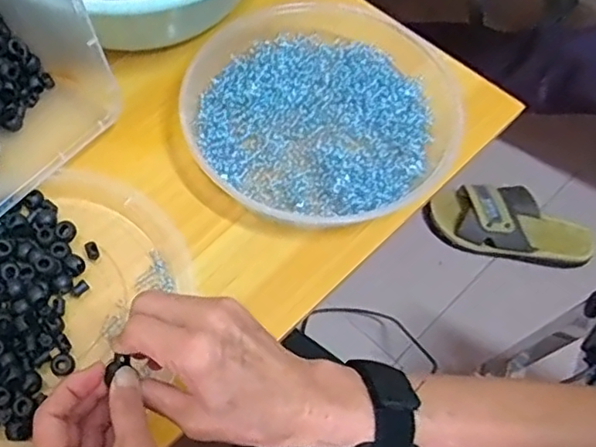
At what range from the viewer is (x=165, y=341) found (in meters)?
0.297

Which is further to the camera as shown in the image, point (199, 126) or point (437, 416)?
point (199, 126)

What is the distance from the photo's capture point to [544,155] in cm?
117.8

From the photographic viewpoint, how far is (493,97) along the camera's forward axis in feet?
1.970

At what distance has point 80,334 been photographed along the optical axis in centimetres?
42.6

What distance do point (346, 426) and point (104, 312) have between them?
215 millimetres

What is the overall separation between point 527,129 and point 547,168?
9.0 centimetres

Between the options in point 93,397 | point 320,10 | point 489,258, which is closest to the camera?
point 93,397

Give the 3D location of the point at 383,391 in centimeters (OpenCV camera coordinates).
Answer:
(4.3, 9.1, 32.6)

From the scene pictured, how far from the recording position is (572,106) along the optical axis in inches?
42.68

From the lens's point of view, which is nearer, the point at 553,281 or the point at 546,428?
the point at 546,428

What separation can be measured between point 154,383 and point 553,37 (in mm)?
892

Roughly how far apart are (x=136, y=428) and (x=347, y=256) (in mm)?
244

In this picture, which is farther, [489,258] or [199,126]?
[489,258]

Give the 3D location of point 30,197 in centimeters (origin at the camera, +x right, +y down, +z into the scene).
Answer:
(-22.5, -2.2, 46.1)

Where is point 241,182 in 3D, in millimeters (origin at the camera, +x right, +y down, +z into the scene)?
(-51, -33, 503)

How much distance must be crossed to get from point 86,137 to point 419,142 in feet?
0.937

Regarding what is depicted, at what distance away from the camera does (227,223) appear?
1.619ft

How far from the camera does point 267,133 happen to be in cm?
53.1

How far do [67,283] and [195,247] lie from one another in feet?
0.364

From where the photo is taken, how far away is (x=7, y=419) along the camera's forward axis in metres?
0.376

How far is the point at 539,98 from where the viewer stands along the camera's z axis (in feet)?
3.604

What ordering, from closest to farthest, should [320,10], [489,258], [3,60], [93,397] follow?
[93,397] → [3,60] → [320,10] → [489,258]
